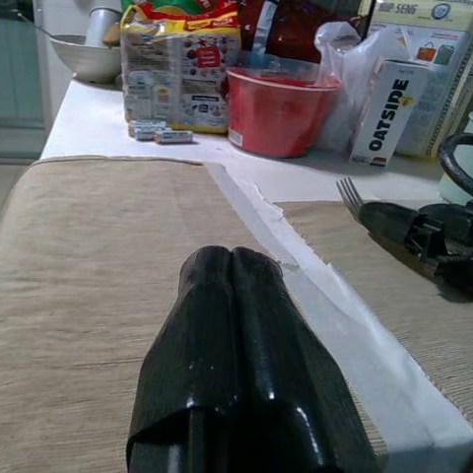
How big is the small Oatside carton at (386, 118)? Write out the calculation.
Physical span ≈ 11.5 cm
Edge pixels: (371, 164), (405, 61)
Apparent span = √((405 − 371)² + (164 − 61)²) = 108 px
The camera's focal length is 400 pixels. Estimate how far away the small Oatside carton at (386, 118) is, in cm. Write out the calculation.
Distance = focal length × physical span ÷ apparent span = 400 × 11.5 ÷ 108 = 42.6 cm
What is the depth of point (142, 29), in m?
0.47
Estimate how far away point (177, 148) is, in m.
0.47
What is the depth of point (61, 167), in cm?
37.5
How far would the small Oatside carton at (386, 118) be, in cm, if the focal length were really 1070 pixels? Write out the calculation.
Distance = focal length × physical span ÷ apparent span = 1070 × 11.5 ÷ 108 = 113.9 cm
